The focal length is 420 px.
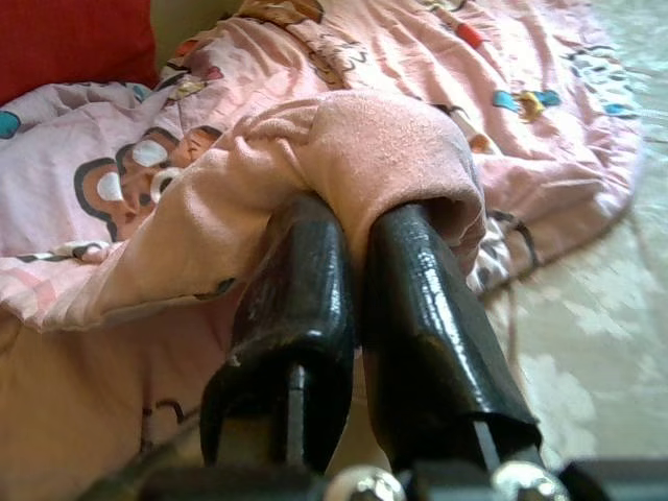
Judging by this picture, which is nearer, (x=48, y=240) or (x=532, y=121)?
(x=48, y=240)

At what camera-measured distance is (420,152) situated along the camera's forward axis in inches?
3.12

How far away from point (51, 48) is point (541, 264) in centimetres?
63.6

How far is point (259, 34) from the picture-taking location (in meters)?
0.714

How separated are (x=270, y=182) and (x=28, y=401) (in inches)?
11.73

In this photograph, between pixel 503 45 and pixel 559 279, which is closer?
pixel 559 279

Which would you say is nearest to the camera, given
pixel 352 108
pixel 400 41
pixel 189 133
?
pixel 352 108

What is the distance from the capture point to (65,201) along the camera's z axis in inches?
16.43

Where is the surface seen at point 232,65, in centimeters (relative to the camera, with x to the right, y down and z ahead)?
(-15.1, -28.1, 64.5)

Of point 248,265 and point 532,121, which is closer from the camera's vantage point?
point 248,265

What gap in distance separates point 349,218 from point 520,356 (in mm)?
370

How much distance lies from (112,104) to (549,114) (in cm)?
63.8

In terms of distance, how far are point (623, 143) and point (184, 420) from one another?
25.04 inches

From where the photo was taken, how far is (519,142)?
0.545 metres

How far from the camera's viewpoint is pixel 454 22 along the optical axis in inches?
30.38

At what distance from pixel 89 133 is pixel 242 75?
0.771 feet

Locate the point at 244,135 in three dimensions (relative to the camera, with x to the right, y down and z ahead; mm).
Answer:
(-22, -29, 110)

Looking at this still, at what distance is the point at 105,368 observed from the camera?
0.311 m

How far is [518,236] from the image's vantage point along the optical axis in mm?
474

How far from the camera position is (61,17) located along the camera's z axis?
498mm

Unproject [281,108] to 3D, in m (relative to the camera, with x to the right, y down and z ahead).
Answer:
(-0.012, -0.035, 0.107)

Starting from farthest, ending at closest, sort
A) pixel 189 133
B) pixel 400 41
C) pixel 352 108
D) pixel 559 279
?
1. pixel 400 41
2. pixel 189 133
3. pixel 559 279
4. pixel 352 108

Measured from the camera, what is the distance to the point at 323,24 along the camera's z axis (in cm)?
73.8
